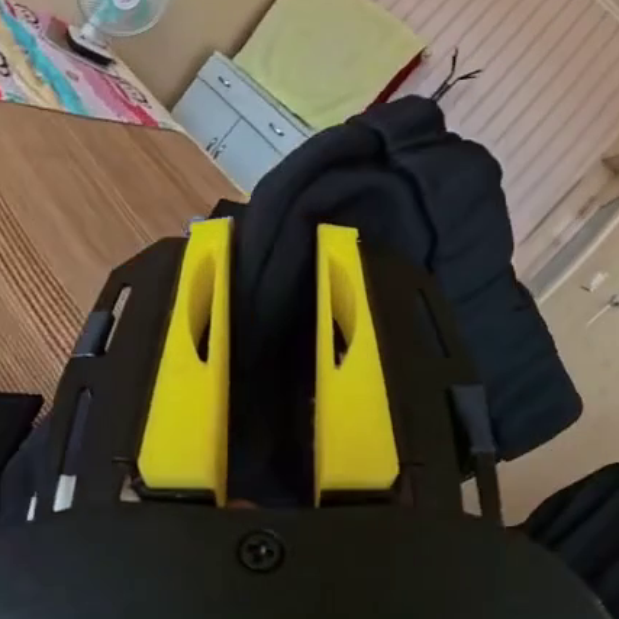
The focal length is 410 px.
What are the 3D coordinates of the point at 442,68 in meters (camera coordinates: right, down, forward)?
(0.890, -1.505, 2.265)

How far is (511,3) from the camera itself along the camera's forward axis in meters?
2.02

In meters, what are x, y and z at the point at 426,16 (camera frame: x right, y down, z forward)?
(0.812, -1.866, 2.177)

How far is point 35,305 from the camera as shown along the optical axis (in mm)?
522

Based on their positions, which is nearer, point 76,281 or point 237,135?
point 76,281

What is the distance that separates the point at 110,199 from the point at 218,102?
164.5 cm

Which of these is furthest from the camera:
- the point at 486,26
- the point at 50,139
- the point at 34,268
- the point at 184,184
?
the point at 486,26

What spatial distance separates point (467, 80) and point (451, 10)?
0.50 m

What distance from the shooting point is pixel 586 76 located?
206.2 centimetres

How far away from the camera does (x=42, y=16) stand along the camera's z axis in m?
1.12

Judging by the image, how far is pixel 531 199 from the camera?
7.942 ft

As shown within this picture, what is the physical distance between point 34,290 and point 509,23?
2.94 meters

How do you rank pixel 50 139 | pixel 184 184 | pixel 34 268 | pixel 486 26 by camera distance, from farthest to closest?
pixel 486 26 → pixel 184 184 → pixel 50 139 → pixel 34 268

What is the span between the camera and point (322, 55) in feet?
6.79

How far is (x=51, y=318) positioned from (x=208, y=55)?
7.302 ft

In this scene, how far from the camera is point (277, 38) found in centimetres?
208.7

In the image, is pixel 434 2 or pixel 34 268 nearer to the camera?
pixel 34 268

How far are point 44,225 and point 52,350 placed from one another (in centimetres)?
26.2

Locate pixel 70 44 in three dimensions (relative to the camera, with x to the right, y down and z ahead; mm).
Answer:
(-899, -963, 1153)

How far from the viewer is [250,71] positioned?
2.17 m

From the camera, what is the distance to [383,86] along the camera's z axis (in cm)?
207.6

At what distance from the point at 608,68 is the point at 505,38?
0.76 metres

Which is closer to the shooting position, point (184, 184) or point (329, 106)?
point (184, 184)
